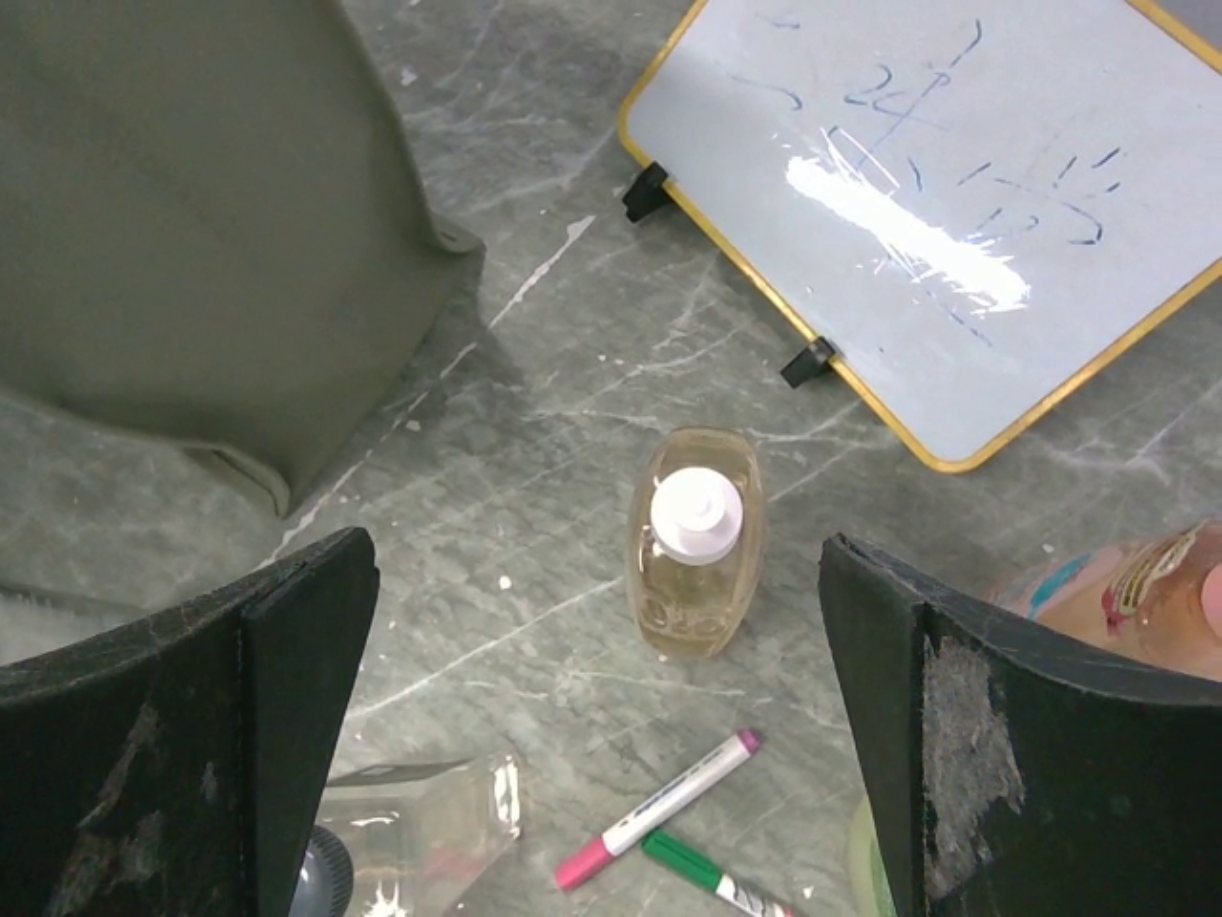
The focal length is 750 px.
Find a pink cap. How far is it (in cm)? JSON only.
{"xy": [592, 858], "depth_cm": 37.5}
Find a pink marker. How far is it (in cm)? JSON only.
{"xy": [739, 746], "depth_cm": 38.3}
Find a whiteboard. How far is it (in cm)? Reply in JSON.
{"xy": [969, 190], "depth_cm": 37.6}
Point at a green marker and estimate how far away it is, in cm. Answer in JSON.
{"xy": [659, 845], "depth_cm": 37.4}
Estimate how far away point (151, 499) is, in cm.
45.7
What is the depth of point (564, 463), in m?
0.442
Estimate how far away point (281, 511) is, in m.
0.442
